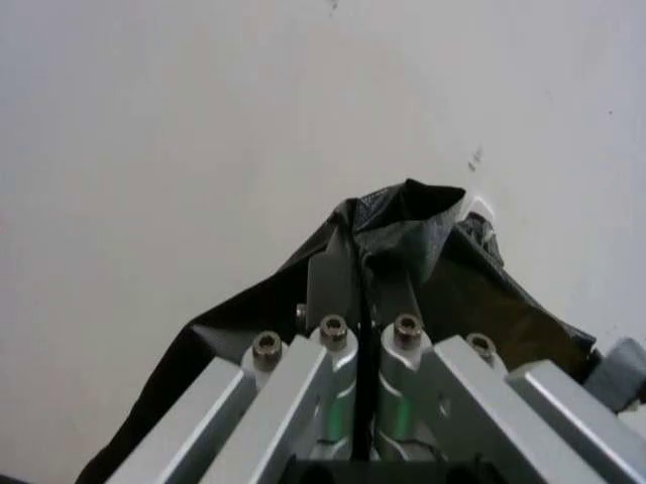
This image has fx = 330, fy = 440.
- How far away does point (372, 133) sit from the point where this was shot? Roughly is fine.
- 45 cm
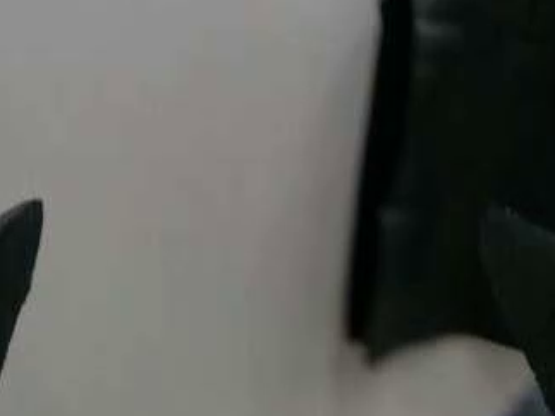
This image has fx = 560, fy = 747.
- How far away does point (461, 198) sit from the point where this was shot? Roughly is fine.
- 53 cm
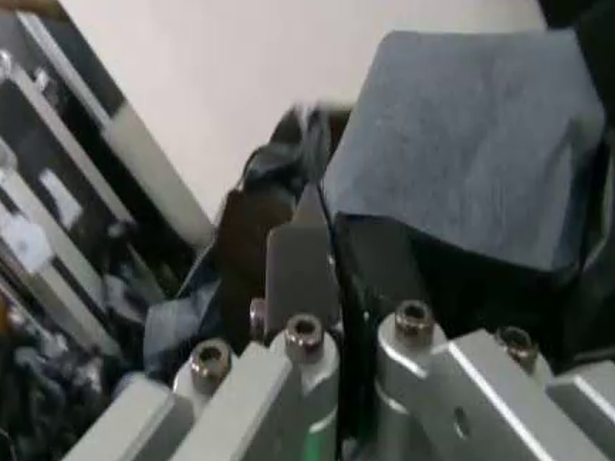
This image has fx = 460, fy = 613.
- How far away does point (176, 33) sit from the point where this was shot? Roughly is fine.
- 63 cm
